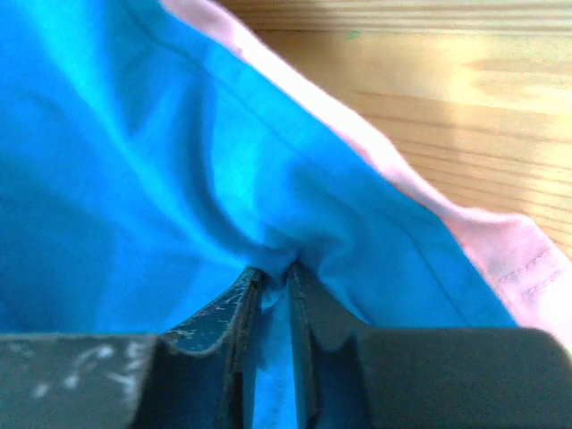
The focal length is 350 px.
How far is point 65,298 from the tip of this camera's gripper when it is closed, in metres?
0.094

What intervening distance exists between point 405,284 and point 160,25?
0.142 metres

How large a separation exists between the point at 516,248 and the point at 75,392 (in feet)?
0.388

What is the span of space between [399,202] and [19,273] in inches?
6.47

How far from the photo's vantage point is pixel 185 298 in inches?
5.75

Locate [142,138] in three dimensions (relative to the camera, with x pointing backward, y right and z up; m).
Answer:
(-0.145, -0.060, 0.033)

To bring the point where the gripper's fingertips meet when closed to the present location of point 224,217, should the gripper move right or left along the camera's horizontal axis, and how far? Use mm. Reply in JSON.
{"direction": "left", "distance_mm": 21}

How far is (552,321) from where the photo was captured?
0.103 m

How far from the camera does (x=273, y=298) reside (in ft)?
0.457

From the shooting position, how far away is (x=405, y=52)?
0.422 feet

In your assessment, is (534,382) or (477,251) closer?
(534,382)

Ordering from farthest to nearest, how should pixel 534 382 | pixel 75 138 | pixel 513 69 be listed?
pixel 75 138 > pixel 513 69 > pixel 534 382

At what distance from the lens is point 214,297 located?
0.472ft

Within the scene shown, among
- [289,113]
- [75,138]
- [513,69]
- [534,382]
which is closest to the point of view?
[534,382]

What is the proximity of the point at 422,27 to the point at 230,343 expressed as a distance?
0.124 metres

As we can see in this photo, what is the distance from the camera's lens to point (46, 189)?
158mm

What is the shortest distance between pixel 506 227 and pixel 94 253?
0.527 feet

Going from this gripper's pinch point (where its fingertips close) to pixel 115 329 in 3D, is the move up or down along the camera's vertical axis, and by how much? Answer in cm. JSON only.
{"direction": "down", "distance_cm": 2.7}

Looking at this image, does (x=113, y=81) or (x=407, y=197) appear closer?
(x=407, y=197)

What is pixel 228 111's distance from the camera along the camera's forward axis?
14.3 cm

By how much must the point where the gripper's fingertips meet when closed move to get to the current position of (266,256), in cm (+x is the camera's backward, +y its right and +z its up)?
(1.2, -0.4, 0.5)

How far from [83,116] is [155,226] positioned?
0.061 m

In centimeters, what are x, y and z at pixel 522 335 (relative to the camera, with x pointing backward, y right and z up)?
(-3.5, 2.4, -1.2)

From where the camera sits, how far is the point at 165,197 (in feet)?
0.478

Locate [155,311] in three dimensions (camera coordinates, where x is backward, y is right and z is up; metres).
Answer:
(-0.146, -0.055, -0.040)

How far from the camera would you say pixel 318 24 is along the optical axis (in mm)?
148

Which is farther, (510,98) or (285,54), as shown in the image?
(285,54)
